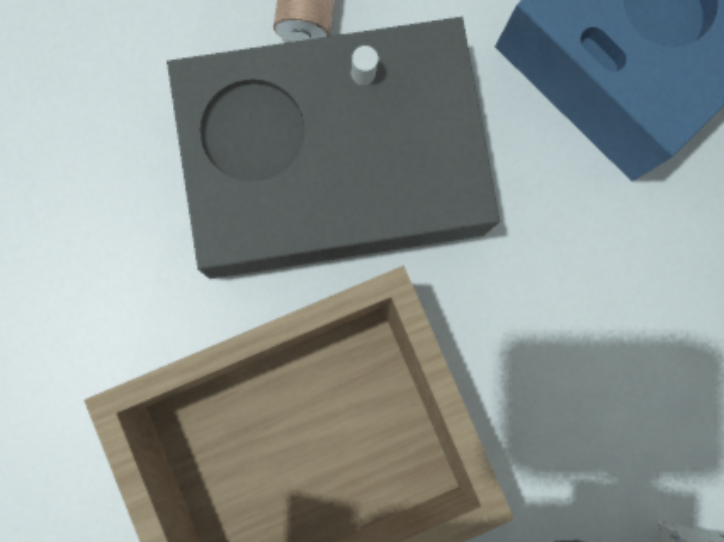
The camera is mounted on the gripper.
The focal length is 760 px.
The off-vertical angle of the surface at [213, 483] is 90°.
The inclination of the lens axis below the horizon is 82°.
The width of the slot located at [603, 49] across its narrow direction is 1 cm.
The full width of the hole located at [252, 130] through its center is 4 cm.
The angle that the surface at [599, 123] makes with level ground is 90°.
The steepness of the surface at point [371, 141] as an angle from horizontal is 0°.
